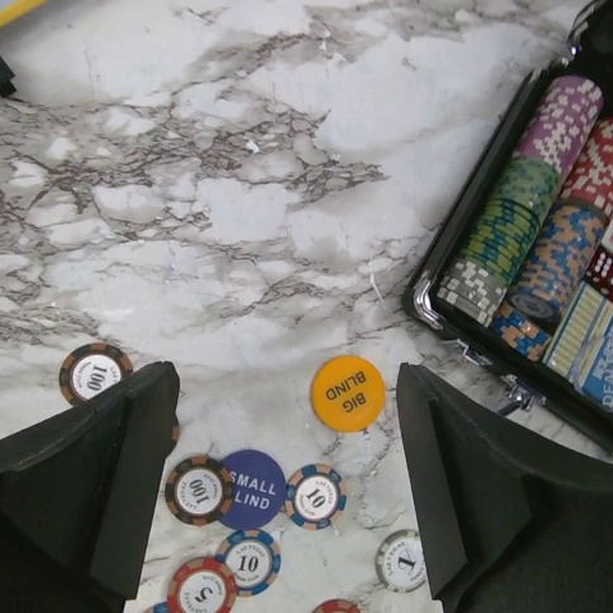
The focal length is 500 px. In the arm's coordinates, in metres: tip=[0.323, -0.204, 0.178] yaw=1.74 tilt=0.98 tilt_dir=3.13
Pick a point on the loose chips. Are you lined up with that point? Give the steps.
Loose chips: at (199, 491)
Spot straight below the gripper: (227, 365)
Gap right in the image ≈ -0.016 m
Gap up in the image ≈ -0.073 m
Image right, in the arm's axes = (cos(yaw), sin(yaw)) = (cos(1.74), sin(1.74)) = (-0.168, 0.986)
Image up, in the arm's axes = (-sin(yaw), cos(yaw)) = (-0.986, -0.168)
Move = gap right × image right + gap up × image up = -0.016 × (-0.168, 0.986) + (-0.073) × (-0.986, -0.168) = (0.075, -0.004) m
Goal = tip + move = (0.323, -0.204) + (0.075, -0.004) = (0.398, -0.208) m
Distance to move = √(0.075² + (-0.004)²) = 0.075 m
Lined up (within 0.02 m)? 0.075 ≥ 0.02, so no
